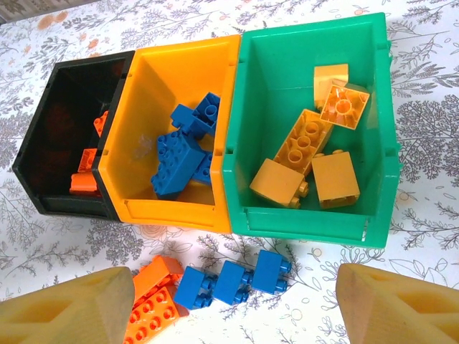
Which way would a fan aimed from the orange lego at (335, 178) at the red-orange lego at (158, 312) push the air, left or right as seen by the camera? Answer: left
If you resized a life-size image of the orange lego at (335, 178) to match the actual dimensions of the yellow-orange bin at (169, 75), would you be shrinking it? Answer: no
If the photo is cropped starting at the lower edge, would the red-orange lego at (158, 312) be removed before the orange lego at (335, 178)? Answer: yes
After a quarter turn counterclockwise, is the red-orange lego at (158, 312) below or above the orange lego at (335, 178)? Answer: below
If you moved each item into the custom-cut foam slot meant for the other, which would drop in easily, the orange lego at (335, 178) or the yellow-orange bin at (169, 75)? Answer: the orange lego
